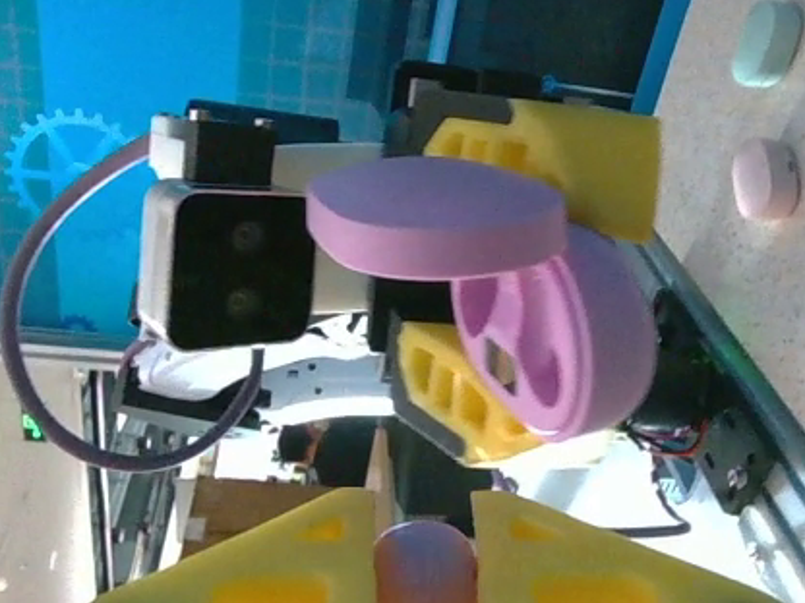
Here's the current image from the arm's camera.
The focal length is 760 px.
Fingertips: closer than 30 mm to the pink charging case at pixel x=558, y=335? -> No
